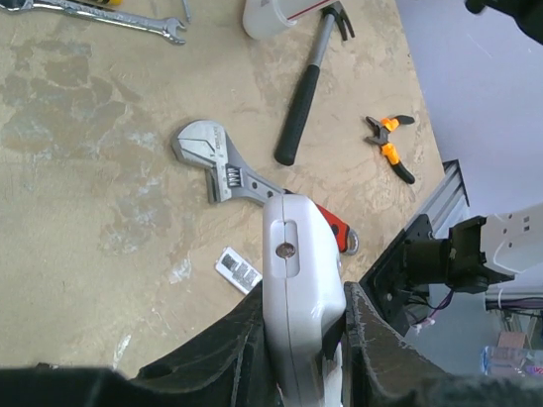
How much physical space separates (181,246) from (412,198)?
41.3 centimetres

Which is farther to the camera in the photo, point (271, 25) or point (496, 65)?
point (496, 65)

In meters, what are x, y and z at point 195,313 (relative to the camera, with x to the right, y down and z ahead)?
(-0.058, 0.086, 0.343)

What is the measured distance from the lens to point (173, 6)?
36.8cm

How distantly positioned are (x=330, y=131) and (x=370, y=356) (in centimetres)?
43.8

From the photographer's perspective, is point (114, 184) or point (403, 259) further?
point (403, 259)

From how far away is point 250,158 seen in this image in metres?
0.407

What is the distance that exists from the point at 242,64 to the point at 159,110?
0.110 meters

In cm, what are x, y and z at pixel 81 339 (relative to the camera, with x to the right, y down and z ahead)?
(-11.8, 8.6, 28.4)

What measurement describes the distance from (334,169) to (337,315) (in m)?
0.406

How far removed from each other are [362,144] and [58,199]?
37.4 centimetres

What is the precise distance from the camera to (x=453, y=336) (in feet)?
2.265

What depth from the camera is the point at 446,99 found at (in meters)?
0.745

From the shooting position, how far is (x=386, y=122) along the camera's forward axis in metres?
0.579

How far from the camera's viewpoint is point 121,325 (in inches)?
11.89

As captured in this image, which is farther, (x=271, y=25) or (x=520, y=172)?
(x=520, y=172)

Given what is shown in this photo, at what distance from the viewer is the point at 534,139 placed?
0.678 m

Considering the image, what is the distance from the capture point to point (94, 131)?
309 millimetres

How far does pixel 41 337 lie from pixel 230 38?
0.948ft

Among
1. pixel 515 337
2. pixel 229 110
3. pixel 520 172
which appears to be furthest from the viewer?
pixel 515 337

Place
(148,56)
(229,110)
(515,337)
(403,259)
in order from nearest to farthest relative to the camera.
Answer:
(148,56)
(229,110)
(403,259)
(515,337)

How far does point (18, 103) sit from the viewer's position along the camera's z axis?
0.280 m

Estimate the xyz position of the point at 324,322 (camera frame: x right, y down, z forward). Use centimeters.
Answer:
(1.3, 2.9, 10.2)
